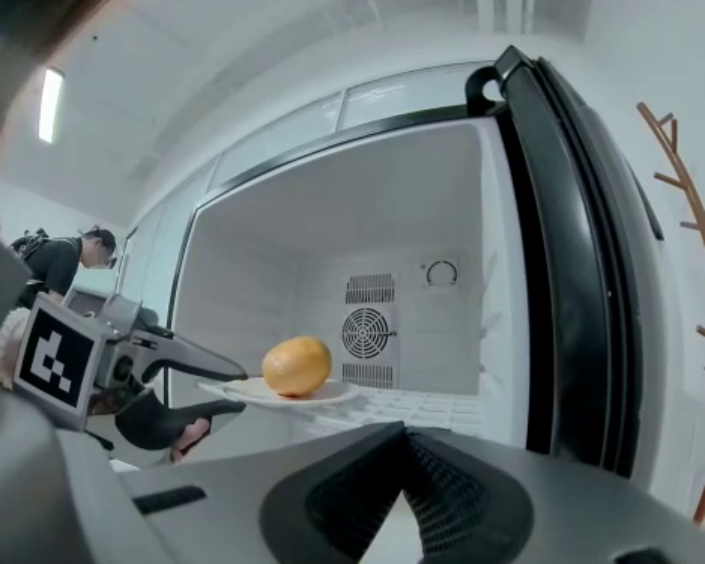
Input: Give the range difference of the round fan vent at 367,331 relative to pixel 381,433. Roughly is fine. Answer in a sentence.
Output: How much farther the round fan vent at 367,331 is than pixel 381,433 from the camera: 0.26 m.
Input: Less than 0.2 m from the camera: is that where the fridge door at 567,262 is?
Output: Yep
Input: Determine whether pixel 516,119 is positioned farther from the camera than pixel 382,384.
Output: Nope
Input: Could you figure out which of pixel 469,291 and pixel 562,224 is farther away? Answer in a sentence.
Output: Of pixel 469,291 and pixel 562,224, the more distant from the viewpoint is pixel 469,291.
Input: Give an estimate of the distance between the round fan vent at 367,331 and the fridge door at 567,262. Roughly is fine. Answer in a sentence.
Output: The Euclidean distance from the round fan vent at 367,331 to the fridge door at 567,262 measures 0.30 m.
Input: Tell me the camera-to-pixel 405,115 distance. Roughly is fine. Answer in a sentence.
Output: From where the picture was taken, pixel 405,115 is about 0.17 m away.
